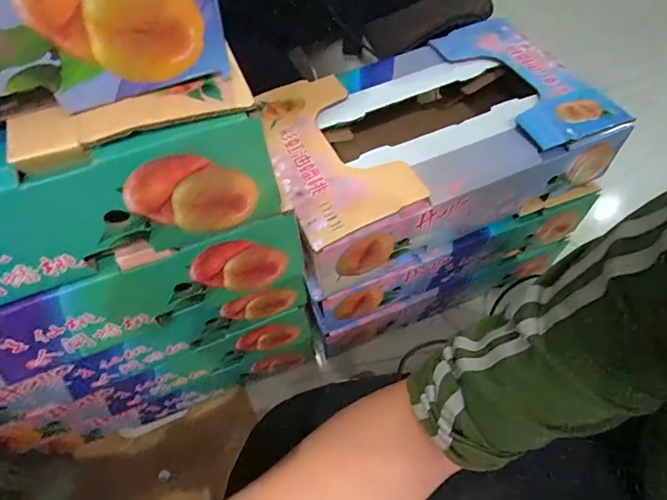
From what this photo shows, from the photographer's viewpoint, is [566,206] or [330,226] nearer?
[330,226]

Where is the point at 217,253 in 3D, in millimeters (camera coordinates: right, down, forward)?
(-89, 2, 338)

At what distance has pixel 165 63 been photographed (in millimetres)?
236

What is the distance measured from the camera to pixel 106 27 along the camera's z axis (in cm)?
21.4

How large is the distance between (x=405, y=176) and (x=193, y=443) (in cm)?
46.1

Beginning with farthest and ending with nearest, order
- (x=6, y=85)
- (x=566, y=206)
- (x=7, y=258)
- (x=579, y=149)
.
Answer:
(x=566, y=206)
(x=579, y=149)
(x=7, y=258)
(x=6, y=85)

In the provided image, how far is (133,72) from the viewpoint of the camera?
0.762ft

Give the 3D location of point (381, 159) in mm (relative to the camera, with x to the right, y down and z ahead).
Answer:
(53, -100, 482)

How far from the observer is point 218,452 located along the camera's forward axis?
23.85 inches

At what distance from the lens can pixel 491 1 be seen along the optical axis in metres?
0.843

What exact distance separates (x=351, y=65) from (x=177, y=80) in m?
0.595

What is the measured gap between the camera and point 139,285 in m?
0.331

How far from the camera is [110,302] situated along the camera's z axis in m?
0.333

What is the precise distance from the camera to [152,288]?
1.120 feet

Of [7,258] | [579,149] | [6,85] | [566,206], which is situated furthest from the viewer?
[566,206]

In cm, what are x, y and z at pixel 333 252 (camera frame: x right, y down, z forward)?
(0.0, 0.3, 44.1)

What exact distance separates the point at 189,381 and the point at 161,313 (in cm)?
20.3

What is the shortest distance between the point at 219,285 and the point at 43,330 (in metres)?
0.130

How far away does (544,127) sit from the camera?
496 mm

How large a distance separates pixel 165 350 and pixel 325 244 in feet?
0.633

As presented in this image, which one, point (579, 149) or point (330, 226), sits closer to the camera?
point (330, 226)

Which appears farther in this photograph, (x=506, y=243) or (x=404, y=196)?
(x=506, y=243)

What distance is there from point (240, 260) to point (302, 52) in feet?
1.824
